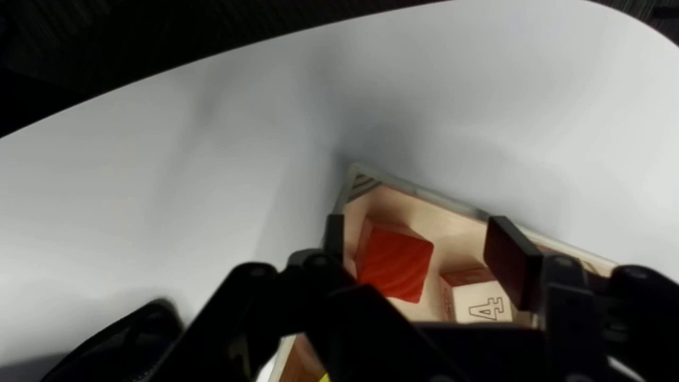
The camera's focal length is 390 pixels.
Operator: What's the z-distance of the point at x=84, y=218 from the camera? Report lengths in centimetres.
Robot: 23.8 centimeters
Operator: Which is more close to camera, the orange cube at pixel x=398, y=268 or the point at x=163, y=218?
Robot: The orange cube at pixel x=398, y=268
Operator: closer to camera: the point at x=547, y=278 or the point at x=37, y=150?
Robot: The point at x=547, y=278
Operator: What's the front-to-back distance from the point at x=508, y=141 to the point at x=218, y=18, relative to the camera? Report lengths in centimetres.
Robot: 77.6 centimeters
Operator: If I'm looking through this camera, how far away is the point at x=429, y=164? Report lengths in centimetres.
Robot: 24.0 centimeters
